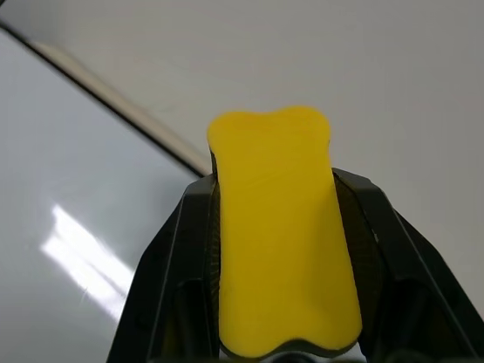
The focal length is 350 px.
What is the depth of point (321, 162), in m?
0.093
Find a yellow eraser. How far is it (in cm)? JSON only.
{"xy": [289, 286], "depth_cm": 7.7}
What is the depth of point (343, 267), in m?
0.077
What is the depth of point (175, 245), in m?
0.066
